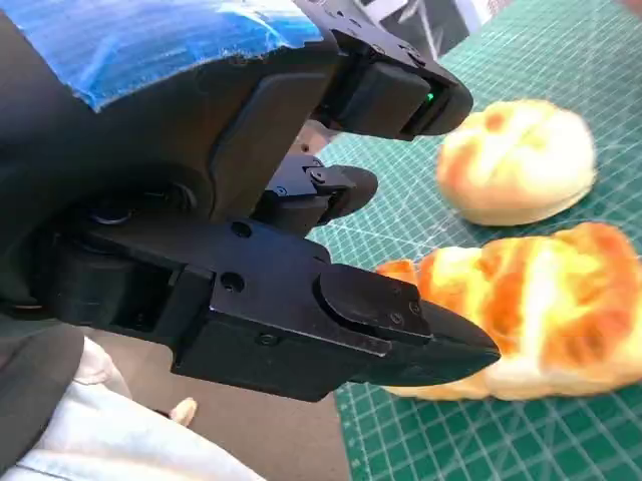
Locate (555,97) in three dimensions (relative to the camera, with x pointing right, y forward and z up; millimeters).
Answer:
(160, 264, 99)

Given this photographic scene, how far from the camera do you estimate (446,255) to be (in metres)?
0.16

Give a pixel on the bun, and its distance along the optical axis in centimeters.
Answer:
(516, 160), 19.4 centimeters

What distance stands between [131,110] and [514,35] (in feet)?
1.37

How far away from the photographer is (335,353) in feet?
0.23

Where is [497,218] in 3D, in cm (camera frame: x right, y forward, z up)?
(9.5, 21.0, 1.3)

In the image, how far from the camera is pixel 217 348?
0.216ft

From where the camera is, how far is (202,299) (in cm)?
6.4

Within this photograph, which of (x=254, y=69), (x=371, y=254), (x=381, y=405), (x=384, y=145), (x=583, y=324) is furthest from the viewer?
(x=384, y=145)

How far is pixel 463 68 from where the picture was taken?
387mm

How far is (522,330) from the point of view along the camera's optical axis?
0.13 metres

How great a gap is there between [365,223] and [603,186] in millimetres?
154

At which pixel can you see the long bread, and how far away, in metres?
(532, 301), 0.134 metres

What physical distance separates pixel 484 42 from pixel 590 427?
15.36 inches

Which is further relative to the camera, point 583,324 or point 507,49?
point 507,49

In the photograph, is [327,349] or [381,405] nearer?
[327,349]

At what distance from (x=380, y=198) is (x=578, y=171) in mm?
149

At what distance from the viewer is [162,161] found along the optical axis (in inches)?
2.42

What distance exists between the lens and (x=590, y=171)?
0.628 ft
